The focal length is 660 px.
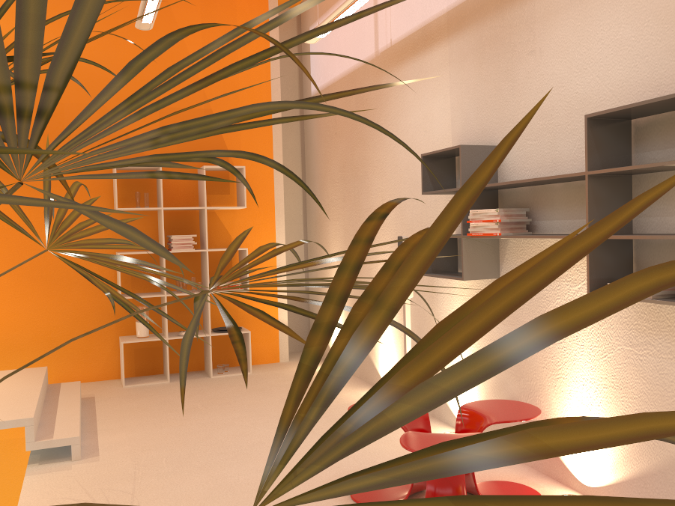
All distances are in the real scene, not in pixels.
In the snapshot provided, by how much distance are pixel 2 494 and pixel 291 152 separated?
14.4 feet

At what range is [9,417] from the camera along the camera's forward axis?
158 inches

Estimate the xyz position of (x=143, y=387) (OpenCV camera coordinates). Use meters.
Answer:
(-1.74, 1.21, 6.00)

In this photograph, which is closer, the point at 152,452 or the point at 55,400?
the point at 152,452

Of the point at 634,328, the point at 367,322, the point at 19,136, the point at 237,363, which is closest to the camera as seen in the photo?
the point at 367,322

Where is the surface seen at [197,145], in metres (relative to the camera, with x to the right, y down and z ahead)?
(-1.38, -1.06, 6.58)

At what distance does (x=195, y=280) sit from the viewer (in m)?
6.61

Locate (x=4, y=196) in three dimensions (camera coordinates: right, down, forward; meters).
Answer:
(-0.40, -0.07, 0.81)

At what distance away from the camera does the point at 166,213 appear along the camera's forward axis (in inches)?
256

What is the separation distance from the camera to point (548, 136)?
349cm

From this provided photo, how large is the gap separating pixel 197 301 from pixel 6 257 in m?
4.95

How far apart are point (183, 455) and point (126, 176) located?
11.1 ft

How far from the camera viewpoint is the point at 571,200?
334cm

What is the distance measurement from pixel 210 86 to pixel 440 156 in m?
3.17

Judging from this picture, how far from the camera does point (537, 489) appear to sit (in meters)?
3.43

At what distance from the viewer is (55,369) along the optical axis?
20.3ft

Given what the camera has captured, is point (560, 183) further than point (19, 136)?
Yes

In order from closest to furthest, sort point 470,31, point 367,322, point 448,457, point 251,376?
point 448,457 < point 367,322 < point 470,31 < point 251,376

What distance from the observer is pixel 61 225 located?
2.15m

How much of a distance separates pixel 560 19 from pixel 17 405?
3.97 meters

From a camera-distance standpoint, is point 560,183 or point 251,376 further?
point 251,376

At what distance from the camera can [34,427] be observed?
4013mm

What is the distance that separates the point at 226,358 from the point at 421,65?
357 cm
